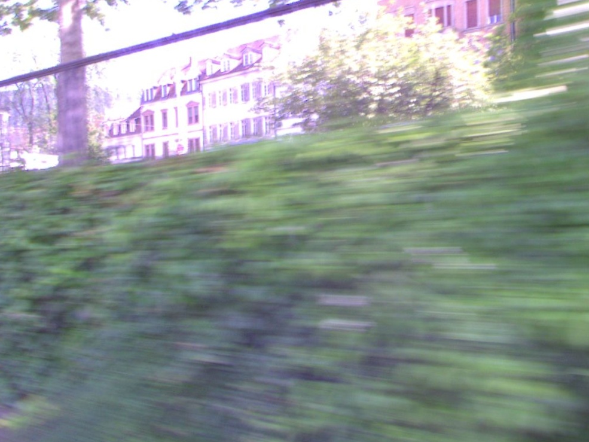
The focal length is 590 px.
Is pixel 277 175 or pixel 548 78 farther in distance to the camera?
pixel 277 175

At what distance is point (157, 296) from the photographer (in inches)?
144

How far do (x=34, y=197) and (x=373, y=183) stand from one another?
3.02 m

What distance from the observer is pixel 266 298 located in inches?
111

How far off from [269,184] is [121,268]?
123 centimetres

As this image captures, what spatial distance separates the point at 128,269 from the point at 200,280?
0.68m

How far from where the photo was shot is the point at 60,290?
4.21 m

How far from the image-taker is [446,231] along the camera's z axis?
217 cm

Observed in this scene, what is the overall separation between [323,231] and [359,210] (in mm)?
238

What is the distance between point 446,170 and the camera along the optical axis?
2.59m

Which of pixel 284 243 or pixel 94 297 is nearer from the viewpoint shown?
pixel 284 243

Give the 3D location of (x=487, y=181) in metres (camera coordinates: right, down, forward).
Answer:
(0.73, -0.14, 2.15)

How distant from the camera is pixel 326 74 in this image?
3577 millimetres

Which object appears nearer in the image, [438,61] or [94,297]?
[438,61]

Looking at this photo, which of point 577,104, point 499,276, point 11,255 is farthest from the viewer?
point 11,255

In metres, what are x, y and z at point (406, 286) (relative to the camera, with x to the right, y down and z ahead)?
(0.43, 0.24, 2.22)

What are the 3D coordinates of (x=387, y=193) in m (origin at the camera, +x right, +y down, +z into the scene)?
(0.40, -0.11, 2.45)

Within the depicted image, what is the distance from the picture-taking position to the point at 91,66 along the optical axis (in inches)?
193

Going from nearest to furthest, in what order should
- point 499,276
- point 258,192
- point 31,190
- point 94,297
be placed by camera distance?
point 499,276 → point 258,192 → point 94,297 → point 31,190

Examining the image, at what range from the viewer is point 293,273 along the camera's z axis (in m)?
2.86

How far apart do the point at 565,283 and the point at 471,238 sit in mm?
371

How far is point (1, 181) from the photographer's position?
5.34 meters

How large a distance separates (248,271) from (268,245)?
0.26 meters
